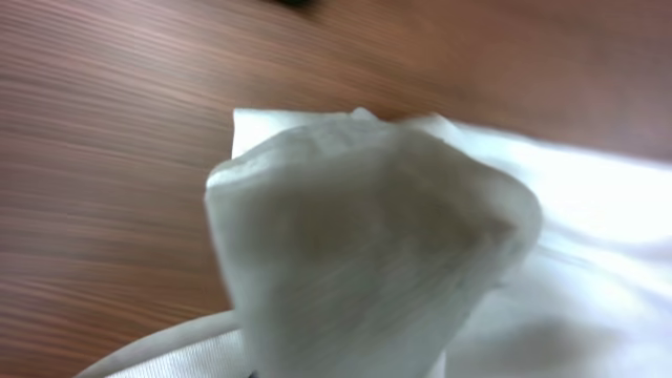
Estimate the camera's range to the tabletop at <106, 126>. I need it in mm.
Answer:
~185 mm
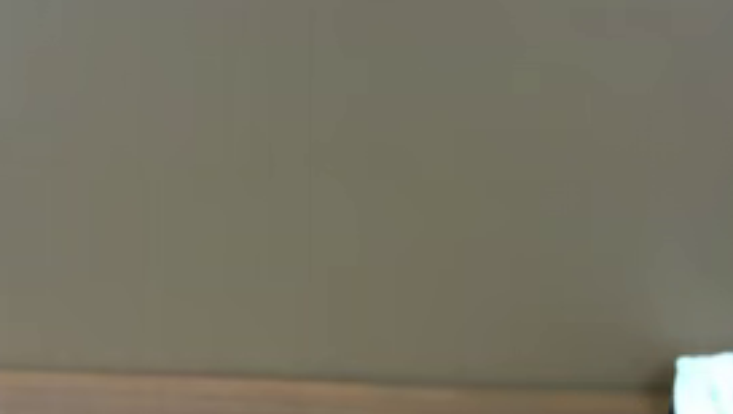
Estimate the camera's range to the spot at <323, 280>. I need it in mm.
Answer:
~626 mm
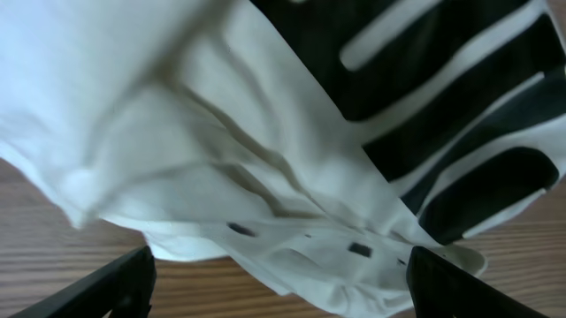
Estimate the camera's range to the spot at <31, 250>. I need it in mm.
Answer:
~144 mm
